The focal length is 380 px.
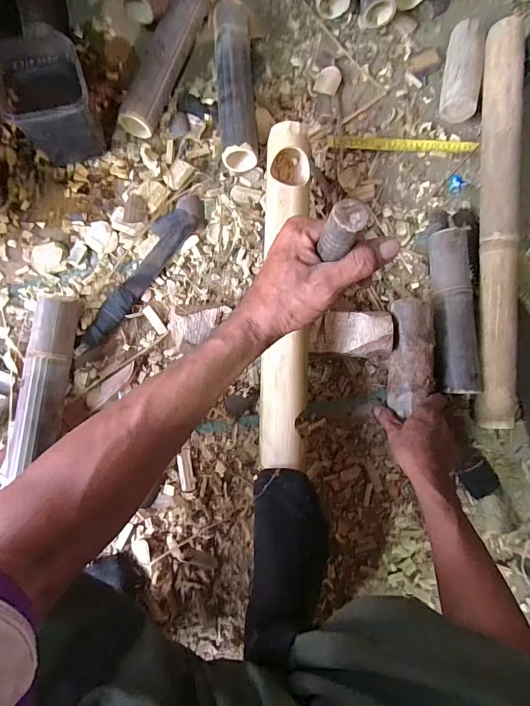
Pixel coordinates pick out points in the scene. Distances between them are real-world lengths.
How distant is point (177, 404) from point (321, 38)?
0.73m

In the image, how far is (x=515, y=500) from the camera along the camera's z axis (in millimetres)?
611

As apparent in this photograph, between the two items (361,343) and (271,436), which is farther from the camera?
(361,343)

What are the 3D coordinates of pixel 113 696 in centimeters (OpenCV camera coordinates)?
(-12.6, 28.5, 30.8)

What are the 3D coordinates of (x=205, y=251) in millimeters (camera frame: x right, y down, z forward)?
(-96, -163, 607)

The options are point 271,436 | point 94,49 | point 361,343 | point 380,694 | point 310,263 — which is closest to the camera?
point 380,694

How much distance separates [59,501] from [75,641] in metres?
0.20

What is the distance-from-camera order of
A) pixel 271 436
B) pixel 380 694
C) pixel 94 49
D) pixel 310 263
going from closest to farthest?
pixel 380 694 < pixel 310 263 < pixel 271 436 < pixel 94 49

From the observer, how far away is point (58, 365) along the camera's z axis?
52.9 centimetres

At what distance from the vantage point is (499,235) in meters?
0.59

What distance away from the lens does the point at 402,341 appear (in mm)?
568

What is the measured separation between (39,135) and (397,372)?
0.60m

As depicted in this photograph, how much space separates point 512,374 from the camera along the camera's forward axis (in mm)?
572

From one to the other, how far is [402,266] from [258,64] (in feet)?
1.39

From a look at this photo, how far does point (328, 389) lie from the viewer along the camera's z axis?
0.61 m

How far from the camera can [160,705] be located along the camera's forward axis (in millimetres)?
295

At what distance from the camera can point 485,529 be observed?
59.1cm

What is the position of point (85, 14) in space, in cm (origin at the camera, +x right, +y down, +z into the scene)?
(-30.1, -56.7, 63.7)

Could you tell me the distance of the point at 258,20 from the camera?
2.155 feet

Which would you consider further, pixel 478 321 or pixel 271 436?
pixel 478 321

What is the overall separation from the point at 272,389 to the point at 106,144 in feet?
1.58

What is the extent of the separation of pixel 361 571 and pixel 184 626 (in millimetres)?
275

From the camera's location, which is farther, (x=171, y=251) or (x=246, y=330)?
(x=171, y=251)
